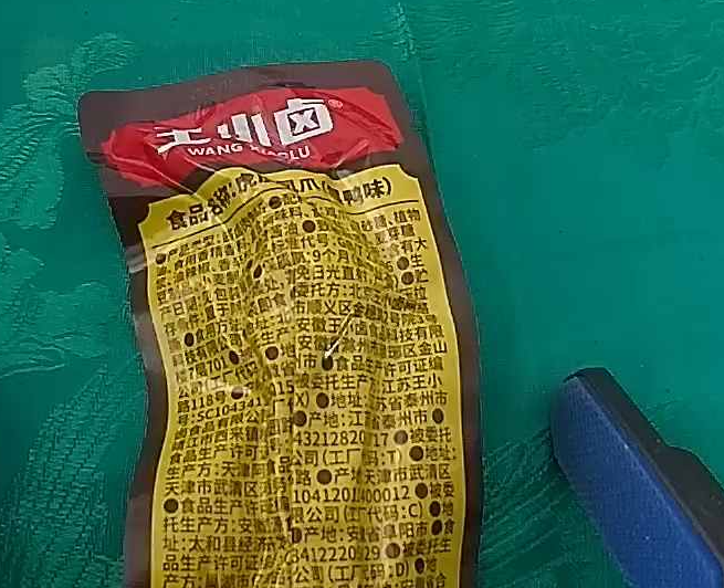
Report the depth value at the spot at pixel column 620, row 52.
=> 17.0 cm.
How far away from the viewer does the spot at pixel column 46, row 142 sit?
=> It's about 13.4 cm away.
What is the depth value of the spot at pixel column 454, row 584?
=> About 9.7 cm.
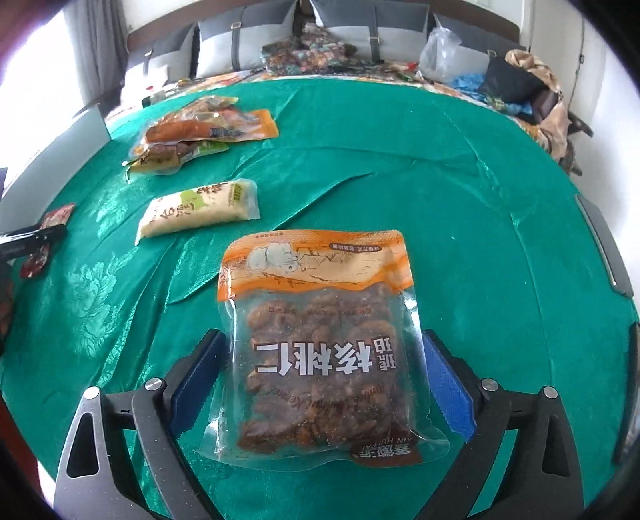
Report the depth value at the spot at pixel column 309, row 215.
=> 16.8 cm.
How far away from the viewer does the spot at pixel column 187, row 158 sit?
=> It's about 21.5 cm away.
What is the depth value of the spot at pixel column 429, row 246?
=> About 15.1 cm.
